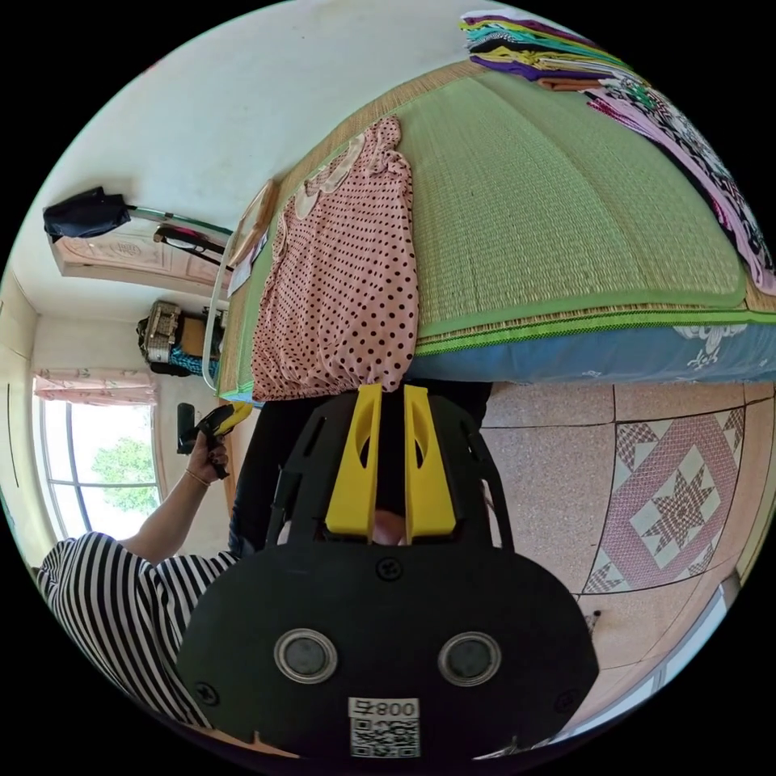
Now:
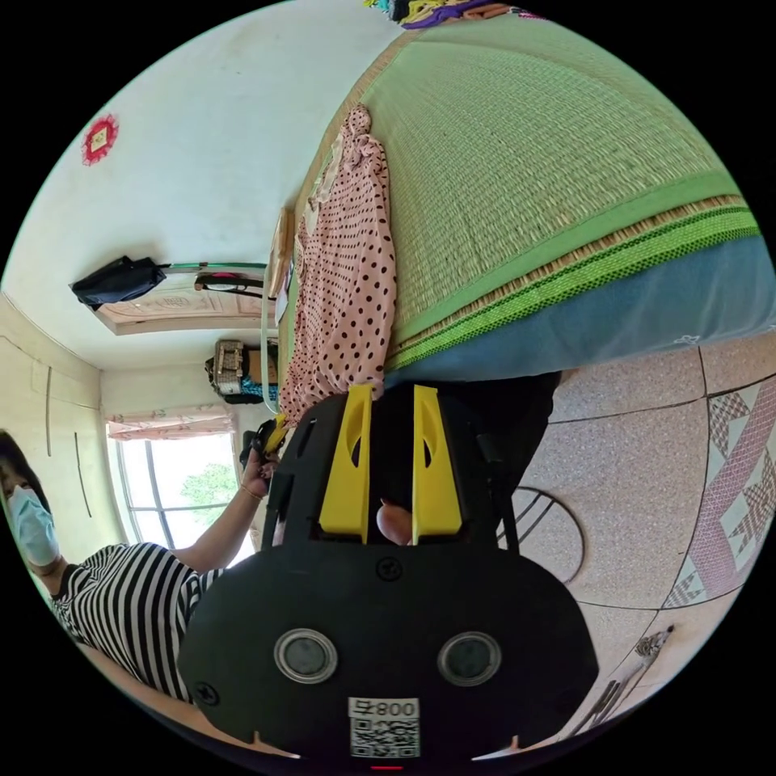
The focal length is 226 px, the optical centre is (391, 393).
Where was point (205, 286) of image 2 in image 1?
[164, 239]
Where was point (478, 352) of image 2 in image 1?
[460, 360]
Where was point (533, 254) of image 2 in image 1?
[512, 311]
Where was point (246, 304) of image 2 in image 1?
[195, 267]
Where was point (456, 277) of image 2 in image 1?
[458, 308]
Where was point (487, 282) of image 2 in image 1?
[479, 319]
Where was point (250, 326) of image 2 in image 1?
[191, 292]
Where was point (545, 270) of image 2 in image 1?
[517, 322]
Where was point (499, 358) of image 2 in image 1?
[472, 366]
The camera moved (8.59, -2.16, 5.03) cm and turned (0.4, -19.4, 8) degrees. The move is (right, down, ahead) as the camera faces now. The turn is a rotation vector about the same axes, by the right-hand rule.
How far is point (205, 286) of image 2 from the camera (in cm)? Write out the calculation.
Same point in image 1: (164, 239)
Lens distortion: too large to triangulate
Estimated depth ≈ 105.8 cm
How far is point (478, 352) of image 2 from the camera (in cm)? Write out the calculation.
Same point in image 1: (460, 360)
Lens distortion: small
Corrected for the turn = (460, 360) rotated by (-0.4, 19.4, -8) degrees = (550, 339)
Disparity in x = 550 - 478 = 72 px
Pixels from centre = 550 - 391 = 159 px
Depth = (focal length * move right - pixels from centre * move ahead) / disparity = (226 * 8.59 - 159 * 5.03) / 72 = (1941.34 - 799.77) / 72 = 1141.57 / 72 = 15.9 cm
